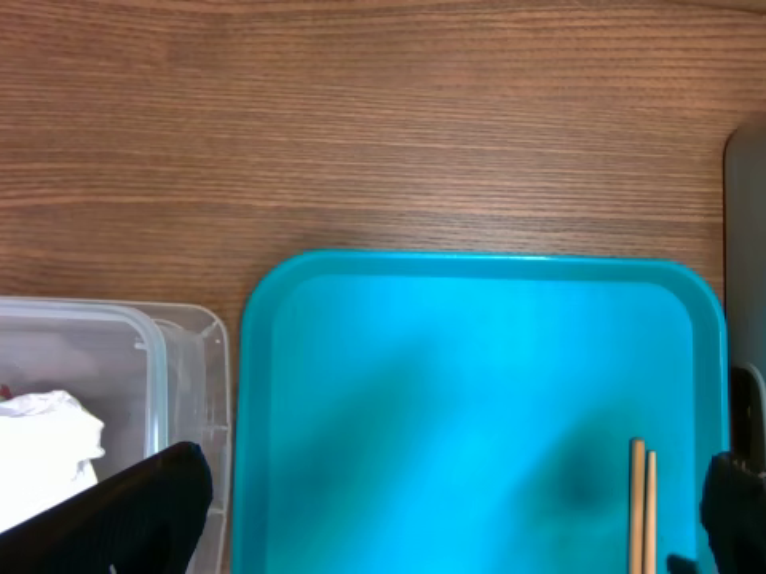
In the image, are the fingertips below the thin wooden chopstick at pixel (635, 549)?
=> no
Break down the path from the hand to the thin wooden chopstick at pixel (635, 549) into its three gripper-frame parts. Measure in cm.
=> 11.3 centimetres to the right / 22.0 centimetres down / 15.0 centimetres forward
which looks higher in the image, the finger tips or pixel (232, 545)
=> the finger tips
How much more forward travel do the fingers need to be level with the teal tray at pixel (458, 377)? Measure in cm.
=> roughly 19.3 centimetres
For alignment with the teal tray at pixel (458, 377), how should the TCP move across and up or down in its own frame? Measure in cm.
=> 0.1 centimetres to the right / 11.9 centimetres down
